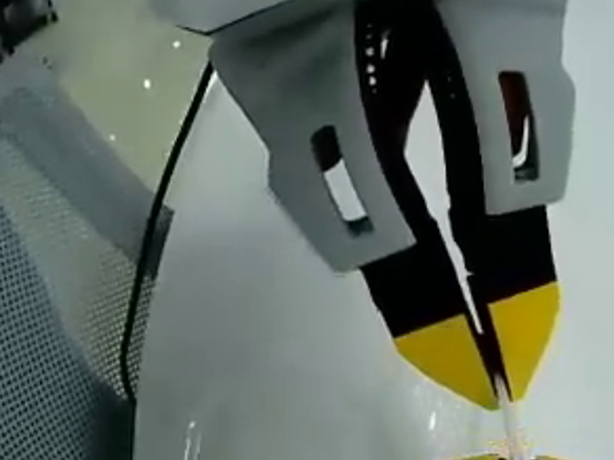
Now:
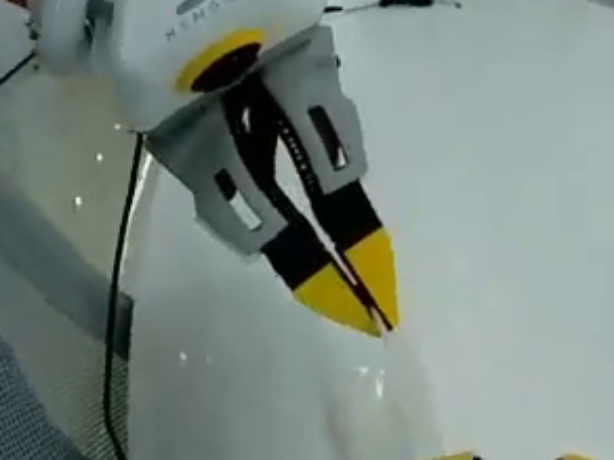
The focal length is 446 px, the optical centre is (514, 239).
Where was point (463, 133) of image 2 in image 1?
[586, 97]
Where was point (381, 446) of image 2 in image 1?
out of view
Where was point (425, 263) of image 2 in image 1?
hidden
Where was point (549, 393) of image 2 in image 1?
out of view
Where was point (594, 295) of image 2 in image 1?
out of view
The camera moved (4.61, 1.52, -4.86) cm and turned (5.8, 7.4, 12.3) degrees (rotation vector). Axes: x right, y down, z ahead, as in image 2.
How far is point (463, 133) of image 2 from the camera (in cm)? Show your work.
In image 1: (586, 97)
Lens distortion: too large to triangulate
Depth by eye ≈ 49.5 cm
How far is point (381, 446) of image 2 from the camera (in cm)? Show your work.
In image 1: out of view, so can't triangulate
Depth by eye ≈ 22.1 cm
